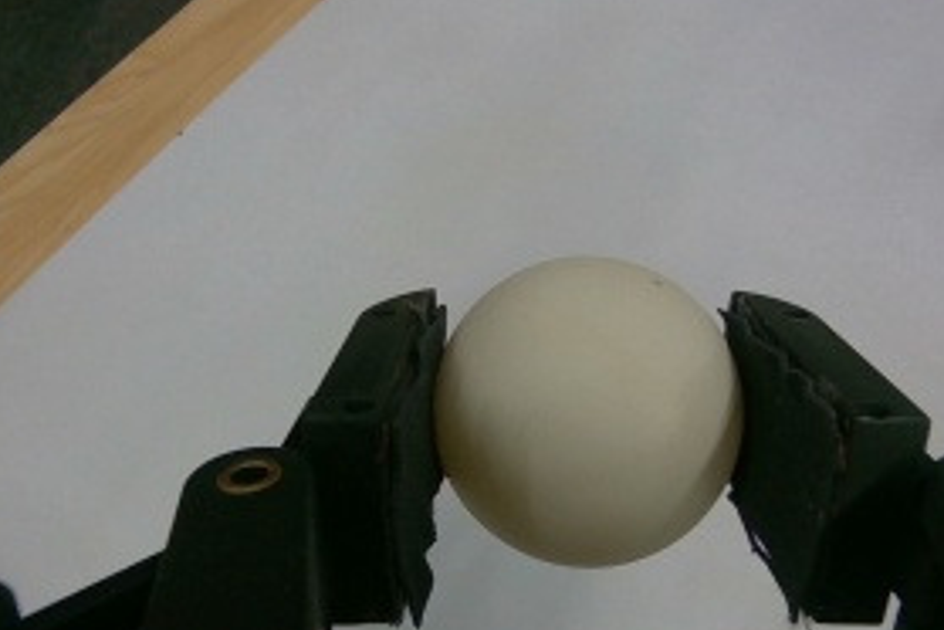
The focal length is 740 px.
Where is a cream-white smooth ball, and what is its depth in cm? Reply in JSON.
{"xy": [587, 387], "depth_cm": 8.6}
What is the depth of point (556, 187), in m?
0.324
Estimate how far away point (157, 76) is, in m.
0.415
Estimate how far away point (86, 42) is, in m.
1.407
